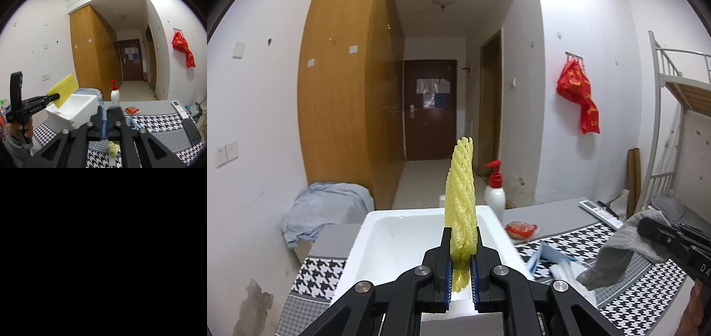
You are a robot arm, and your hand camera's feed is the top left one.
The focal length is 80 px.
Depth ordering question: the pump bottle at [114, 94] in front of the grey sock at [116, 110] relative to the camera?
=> no
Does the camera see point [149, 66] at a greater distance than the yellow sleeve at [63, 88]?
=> yes
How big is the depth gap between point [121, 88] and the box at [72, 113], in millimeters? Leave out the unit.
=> 2752
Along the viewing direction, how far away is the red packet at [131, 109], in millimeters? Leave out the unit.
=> 406
